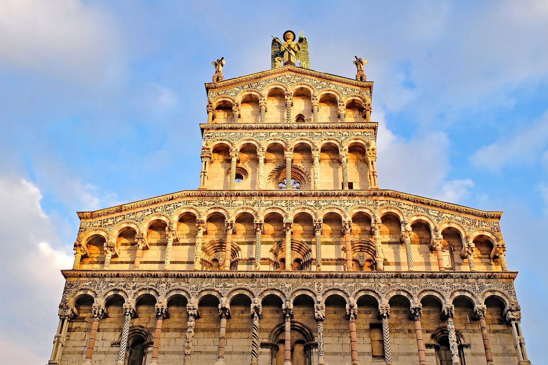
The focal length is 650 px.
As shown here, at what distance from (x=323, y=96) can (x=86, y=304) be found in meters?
13.7

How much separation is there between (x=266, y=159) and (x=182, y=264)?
6166 mm

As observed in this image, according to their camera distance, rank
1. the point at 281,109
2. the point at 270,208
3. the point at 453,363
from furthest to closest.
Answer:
the point at 281,109 → the point at 270,208 → the point at 453,363

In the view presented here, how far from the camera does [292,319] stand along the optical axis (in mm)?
21953

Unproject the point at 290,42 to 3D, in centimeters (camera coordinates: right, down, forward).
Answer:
(81, -697, 3238)

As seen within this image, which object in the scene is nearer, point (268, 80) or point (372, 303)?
point (372, 303)

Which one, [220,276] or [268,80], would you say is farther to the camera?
[268,80]

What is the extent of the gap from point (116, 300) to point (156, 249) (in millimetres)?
2431

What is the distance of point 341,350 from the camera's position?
70.0ft

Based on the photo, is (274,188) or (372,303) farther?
(274,188)

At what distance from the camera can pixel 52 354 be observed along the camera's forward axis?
2127 cm

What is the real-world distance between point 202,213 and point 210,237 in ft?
3.14

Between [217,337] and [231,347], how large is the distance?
2.00 feet

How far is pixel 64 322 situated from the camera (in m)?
21.8

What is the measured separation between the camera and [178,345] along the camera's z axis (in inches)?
852

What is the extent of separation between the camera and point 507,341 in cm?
2139

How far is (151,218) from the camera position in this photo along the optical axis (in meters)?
24.1

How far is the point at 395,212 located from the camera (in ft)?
78.6

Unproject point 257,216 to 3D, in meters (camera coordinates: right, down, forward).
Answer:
(-0.63, 1.27, 24.03)

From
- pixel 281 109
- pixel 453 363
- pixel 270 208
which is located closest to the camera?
pixel 453 363

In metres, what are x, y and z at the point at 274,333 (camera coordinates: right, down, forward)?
(0.00, 5.06, 21.73)

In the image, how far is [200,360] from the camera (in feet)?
69.8

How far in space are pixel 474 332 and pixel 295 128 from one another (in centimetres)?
1100
